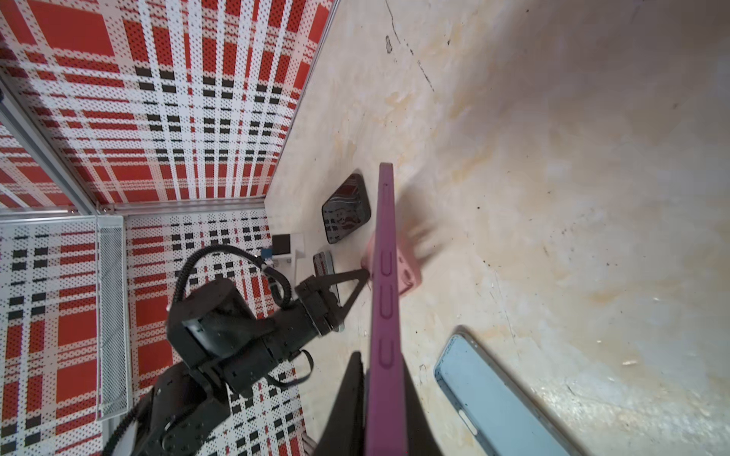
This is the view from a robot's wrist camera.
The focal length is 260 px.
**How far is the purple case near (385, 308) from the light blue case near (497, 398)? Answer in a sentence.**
The straight-line distance between the purple case near (385, 308) and the light blue case near (497, 398) is 9.2 in.

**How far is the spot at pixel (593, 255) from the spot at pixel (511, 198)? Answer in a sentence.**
The straight-line distance between the spot at pixel (593, 255) and the spot at pixel (511, 198) is 2.5 in.

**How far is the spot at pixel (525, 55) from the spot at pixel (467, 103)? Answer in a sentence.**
The straight-line distance between the spot at pixel (525, 55) and the spot at pixel (467, 103) is 2.1 in.

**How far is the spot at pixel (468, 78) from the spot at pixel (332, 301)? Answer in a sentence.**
The straight-line distance between the spot at pixel (468, 78) and the spot at pixel (332, 301) is 11.0 in.

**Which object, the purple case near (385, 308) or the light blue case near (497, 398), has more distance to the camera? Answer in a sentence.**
Of the pair the purple case near (385, 308) and the light blue case near (497, 398), the one farther out is the light blue case.

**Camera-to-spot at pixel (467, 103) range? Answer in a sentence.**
In camera coordinates, the spot at pixel (467, 103) has a depth of 9.2 in.

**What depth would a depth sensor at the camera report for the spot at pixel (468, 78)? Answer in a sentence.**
The spot at pixel (468, 78) sits 9.0 in from the camera.

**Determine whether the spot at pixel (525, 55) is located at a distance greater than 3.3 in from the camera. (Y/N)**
Y

